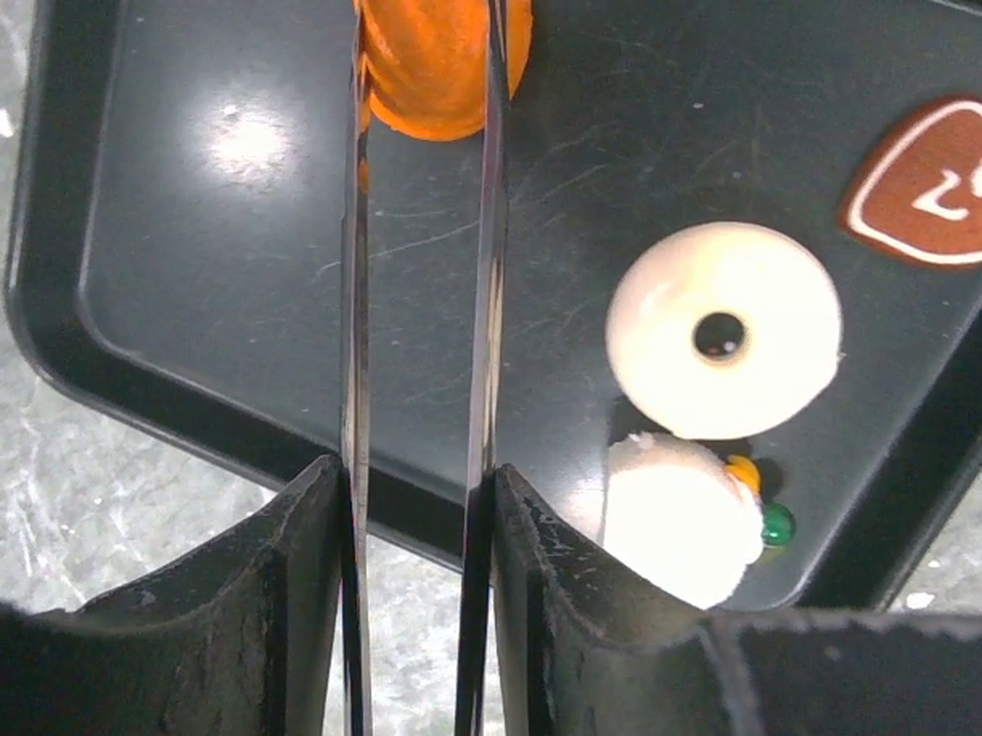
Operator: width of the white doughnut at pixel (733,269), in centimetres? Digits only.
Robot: 6.8
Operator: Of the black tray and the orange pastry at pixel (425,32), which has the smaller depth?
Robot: orange pastry
